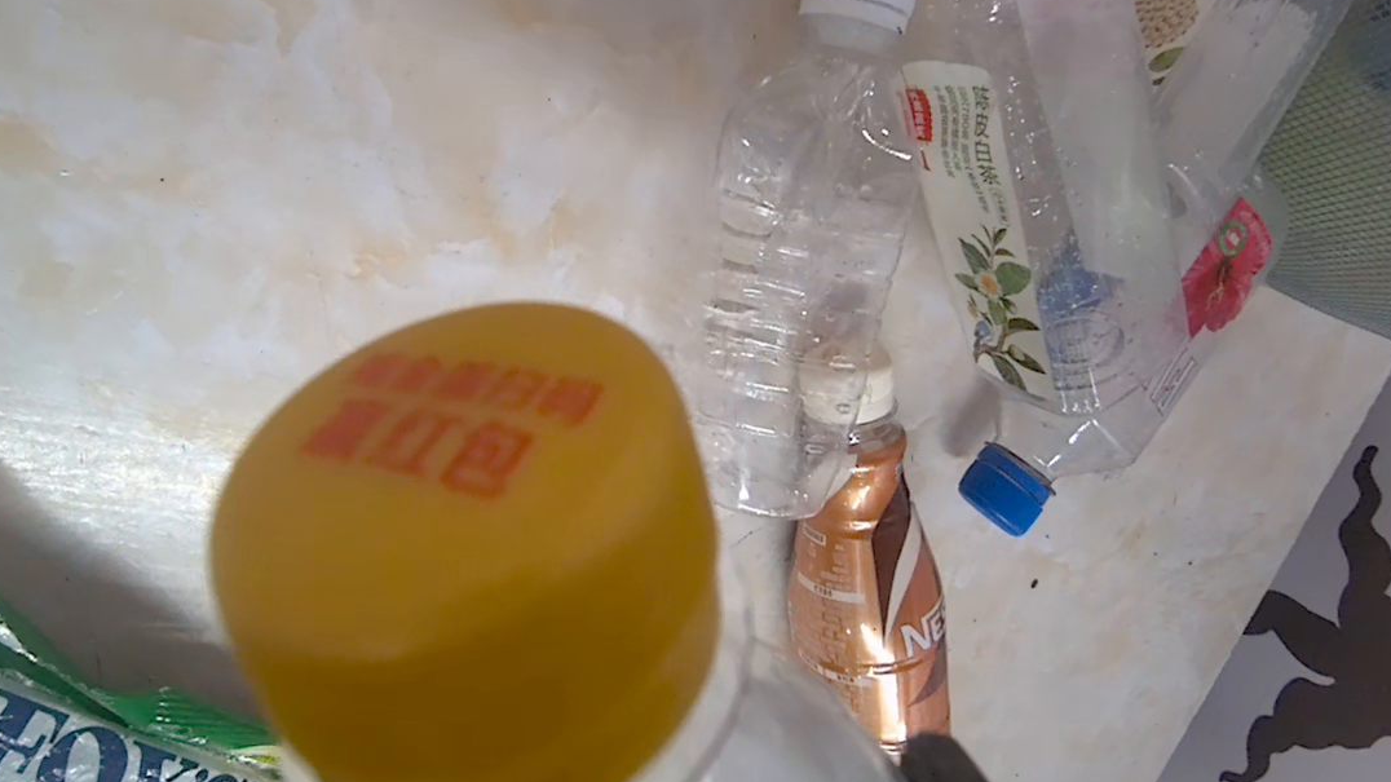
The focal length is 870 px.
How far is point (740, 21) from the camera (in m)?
0.26
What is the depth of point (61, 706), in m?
0.22
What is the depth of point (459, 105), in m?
0.23
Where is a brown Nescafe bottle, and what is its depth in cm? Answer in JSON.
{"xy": [866, 609], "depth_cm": 31.0}
